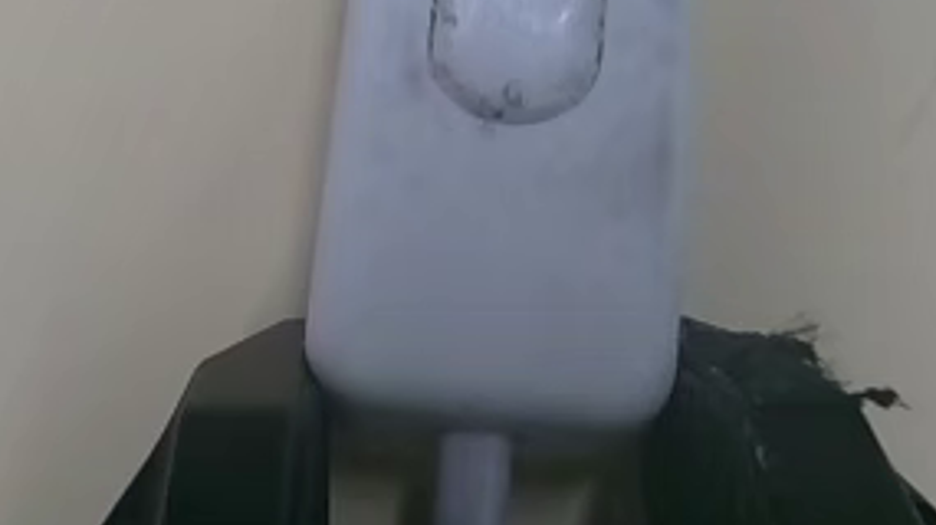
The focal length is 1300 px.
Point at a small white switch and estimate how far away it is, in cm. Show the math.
Pixel: (507, 106)
Edges: (432, 12), (603, 25)
Apparent span = √((603 - 432)² + (25 - 12)²) = 171 px
Actual span ≈ 1.1 cm
Distance from the camera = focal length × actual span / apparent span = 1300 × 1.1 / 171 = 8.4 cm
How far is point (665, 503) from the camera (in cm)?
8.4
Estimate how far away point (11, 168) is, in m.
0.117
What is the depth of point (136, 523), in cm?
7.3
